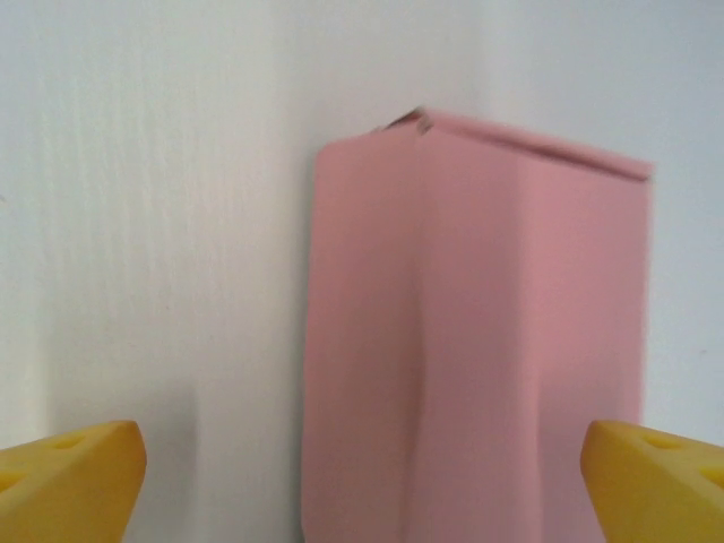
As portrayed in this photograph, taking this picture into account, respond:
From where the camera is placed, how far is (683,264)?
246 millimetres

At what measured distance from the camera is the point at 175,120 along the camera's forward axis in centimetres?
11.3

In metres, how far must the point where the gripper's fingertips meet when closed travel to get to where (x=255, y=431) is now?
0.045

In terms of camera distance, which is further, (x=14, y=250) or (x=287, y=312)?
(x=287, y=312)

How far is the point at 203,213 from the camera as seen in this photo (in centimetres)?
11.6

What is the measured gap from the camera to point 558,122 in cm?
19.0

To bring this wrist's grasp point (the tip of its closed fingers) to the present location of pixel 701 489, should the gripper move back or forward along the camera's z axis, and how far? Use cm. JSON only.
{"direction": "back", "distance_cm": 2.9}

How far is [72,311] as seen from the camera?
102mm

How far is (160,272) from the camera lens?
0.111 m

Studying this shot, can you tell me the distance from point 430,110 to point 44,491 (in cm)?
14.4

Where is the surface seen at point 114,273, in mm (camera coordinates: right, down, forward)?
(-60, 1, 106)

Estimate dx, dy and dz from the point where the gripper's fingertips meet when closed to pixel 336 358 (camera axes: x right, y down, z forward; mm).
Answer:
(-8, -13, 20)

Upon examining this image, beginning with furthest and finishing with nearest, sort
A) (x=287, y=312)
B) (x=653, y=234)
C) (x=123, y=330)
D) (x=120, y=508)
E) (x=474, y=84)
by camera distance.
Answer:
1. (x=653, y=234)
2. (x=474, y=84)
3. (x=287, y=312)
4. (x=123, y=330)
5. (x=120, y=508)

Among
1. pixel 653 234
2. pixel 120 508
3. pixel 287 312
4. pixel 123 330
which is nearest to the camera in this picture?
pixel 120 508

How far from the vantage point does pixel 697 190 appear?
0.252 metres

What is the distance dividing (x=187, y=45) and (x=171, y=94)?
0.014m

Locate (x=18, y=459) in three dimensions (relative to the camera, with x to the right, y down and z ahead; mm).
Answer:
(-57, 31, 72)

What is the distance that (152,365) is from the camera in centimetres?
11.1

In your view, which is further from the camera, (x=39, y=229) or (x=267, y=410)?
(x=267, y=410)

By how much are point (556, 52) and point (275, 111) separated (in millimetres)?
133

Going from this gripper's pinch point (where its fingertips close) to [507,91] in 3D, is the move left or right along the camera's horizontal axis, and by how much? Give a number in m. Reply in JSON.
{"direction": "right", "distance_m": 0.056}

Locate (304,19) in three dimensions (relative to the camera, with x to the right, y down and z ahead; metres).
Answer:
(-0.018, -0.075, 0.131)

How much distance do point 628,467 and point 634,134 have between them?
0.194 meters

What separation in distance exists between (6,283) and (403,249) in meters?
0.087

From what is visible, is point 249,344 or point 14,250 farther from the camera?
point 249,344

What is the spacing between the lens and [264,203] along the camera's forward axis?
0.410 feet
